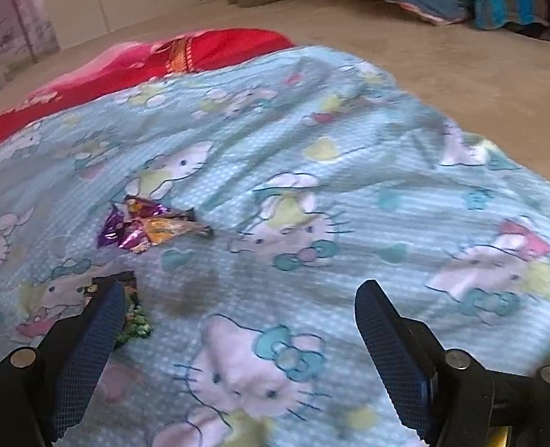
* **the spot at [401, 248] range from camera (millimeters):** 274
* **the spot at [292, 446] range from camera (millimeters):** 174
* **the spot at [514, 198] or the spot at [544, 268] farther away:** spot at [514, 198]
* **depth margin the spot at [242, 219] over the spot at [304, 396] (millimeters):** 141
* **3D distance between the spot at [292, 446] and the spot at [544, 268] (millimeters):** 222
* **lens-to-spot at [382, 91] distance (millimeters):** 454
